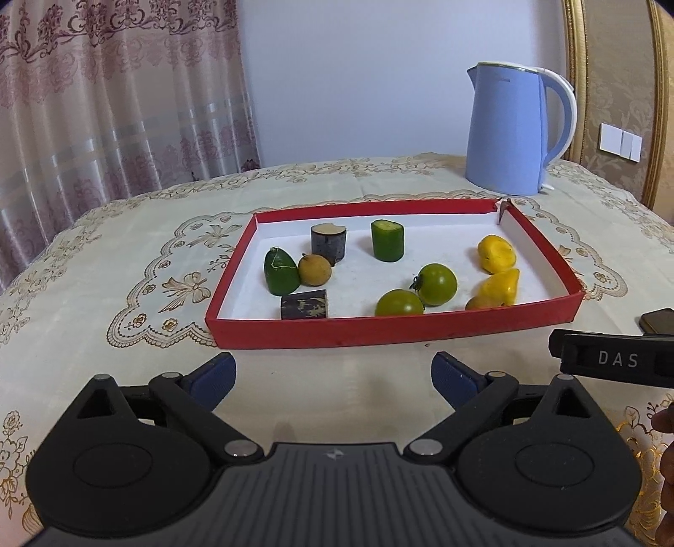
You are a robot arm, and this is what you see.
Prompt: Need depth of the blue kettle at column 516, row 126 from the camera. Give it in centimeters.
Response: 41.0 cm

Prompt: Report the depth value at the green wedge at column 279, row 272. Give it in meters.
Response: 0.277 m

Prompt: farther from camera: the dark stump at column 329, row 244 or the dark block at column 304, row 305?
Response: the dark stump

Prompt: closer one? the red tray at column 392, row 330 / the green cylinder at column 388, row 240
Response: the red tray

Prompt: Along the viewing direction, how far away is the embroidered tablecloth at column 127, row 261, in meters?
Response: 0.379 m

